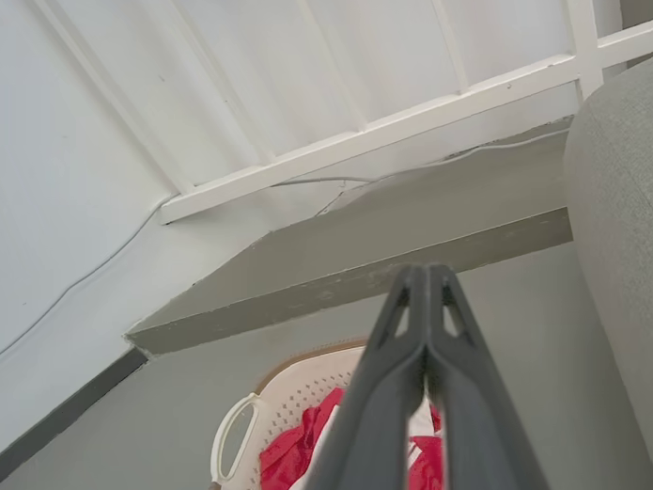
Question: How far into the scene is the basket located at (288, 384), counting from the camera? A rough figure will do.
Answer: ~61 cm.

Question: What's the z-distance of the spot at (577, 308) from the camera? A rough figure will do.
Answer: ~59 cm.

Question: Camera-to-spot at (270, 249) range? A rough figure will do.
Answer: ~102 cm.

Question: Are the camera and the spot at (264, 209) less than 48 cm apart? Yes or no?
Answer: No.

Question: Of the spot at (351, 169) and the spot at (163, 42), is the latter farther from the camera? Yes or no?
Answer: No.

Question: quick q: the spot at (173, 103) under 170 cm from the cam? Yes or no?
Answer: Yes.

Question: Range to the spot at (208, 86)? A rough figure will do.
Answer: ~97 cm.

